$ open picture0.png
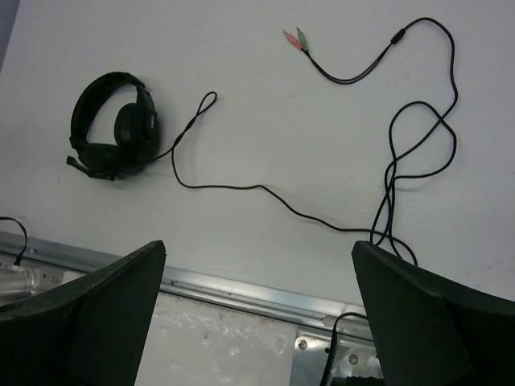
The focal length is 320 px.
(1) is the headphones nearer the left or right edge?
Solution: left
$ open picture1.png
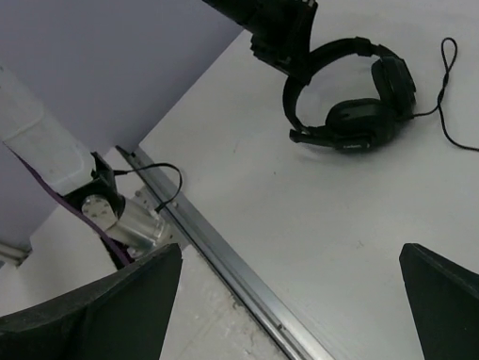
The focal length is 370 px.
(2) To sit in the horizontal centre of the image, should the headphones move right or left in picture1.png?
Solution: left
